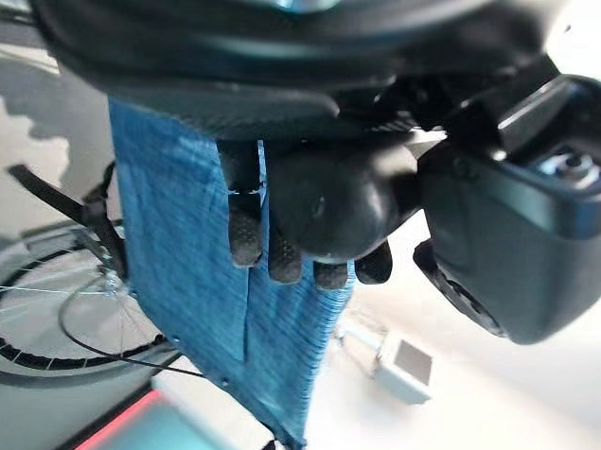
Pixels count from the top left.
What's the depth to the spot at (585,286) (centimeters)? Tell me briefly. The estimated depth of the spot at (585,286) from the camera is 6.1 centimeters.
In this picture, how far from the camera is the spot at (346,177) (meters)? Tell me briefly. The distance from the camera to the spot at (346,177) is 0.077 meters.
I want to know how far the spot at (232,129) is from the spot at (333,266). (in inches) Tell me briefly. The distance separating the spot at (232,129) and the spot at (333,266) is roughly 3.0 inches.
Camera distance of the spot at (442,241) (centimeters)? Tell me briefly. The spot at (442,241) lies at roughly 7.7 centimeters from the camera.
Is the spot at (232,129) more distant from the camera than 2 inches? yes
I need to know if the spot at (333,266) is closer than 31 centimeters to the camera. yes
